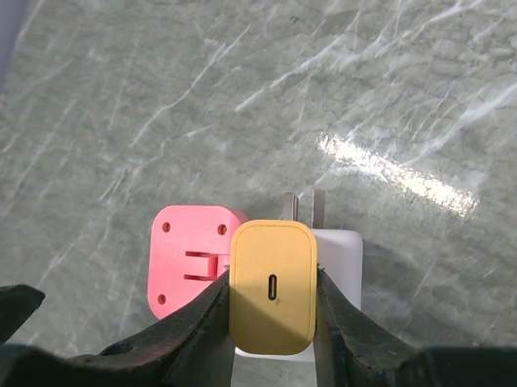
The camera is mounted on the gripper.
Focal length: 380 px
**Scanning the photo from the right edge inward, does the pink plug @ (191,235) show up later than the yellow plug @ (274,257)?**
Yes.

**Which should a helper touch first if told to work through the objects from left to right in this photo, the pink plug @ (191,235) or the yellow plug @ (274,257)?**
The pink plug.

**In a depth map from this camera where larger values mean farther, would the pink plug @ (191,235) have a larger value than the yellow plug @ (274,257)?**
Yes.

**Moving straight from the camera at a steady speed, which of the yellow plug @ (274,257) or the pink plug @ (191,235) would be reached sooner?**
The yellow plug.

